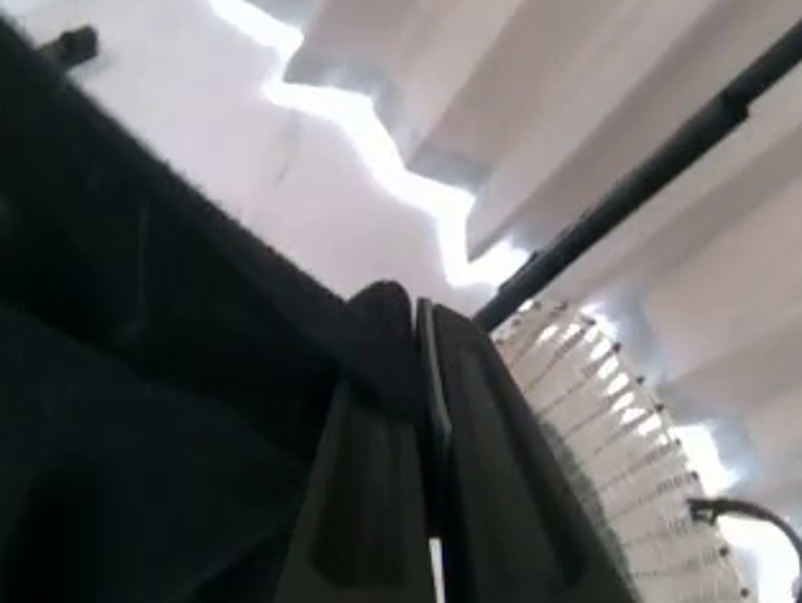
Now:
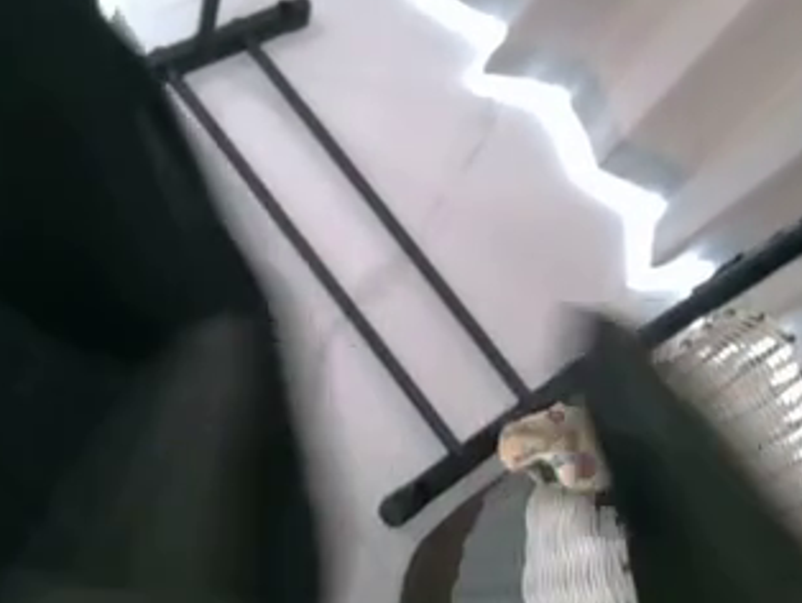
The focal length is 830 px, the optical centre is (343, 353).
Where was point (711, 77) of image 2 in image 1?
[498, 77]
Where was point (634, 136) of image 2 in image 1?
[435, 137]
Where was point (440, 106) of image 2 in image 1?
[245, 123]
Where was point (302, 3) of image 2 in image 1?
[87, 34]
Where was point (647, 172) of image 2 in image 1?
[452, 170]
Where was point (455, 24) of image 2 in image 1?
[260, 33]
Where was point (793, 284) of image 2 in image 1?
[590, 269]
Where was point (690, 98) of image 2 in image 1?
[482, 98]
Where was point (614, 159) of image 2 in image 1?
[420, 161]
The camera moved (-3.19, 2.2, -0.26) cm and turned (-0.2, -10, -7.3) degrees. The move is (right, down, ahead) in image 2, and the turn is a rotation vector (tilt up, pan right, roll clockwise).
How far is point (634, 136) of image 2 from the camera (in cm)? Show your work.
Same point in image 1: (435, 137)
Lens distortion: small
With the camera's turn undone = (435, 137) rotated by (0.2, 10, 7.3) degrees = (614, 149)
Parallax in x = 614 - 634 = -20 px
Pixels from centre = 614 - 343 = 271 px
Depth = (focal length · move right - pixels from centre · move ahead) / parallax = (830 · (-3.19) - 271 · (-0.26)) / (-20) = (-2647.7 - (-70.46)) / (-20) = -2577.24 / (-20) = 128.9 cm
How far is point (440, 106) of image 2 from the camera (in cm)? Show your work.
Same point in image 1: (245, 123)
Lens distortion: small
With the camera's turn undone = (245, 123) rotated by (0.2, 10, 7.3) degrees = (420, 119)
Parallax in x = 420 - 440 = -20 px
Pixels from centre = 420 - 343 = 77 px
Depth = (focal length · move right - pixels from centre · move ahead) / parallax = (830 · (-3.19) - 77 · (-0.26)) / (-20) = (-2647.7 - (-20.02)) / (-20) = -2627.68 / (-20) = 131.4 cm
